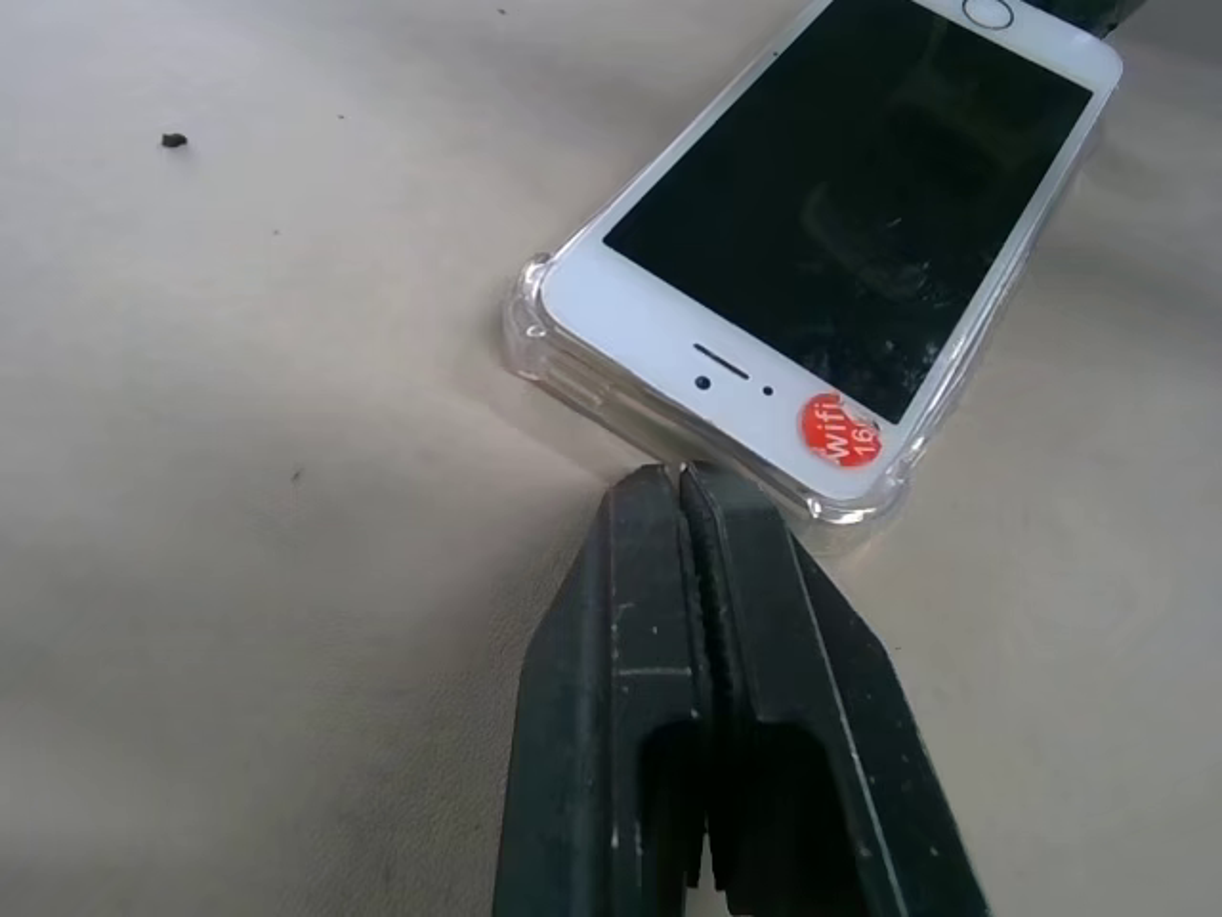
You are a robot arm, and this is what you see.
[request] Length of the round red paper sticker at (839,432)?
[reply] about 1.2 centimeters
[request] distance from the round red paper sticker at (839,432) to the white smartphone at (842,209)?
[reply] about 4.2 centimeters
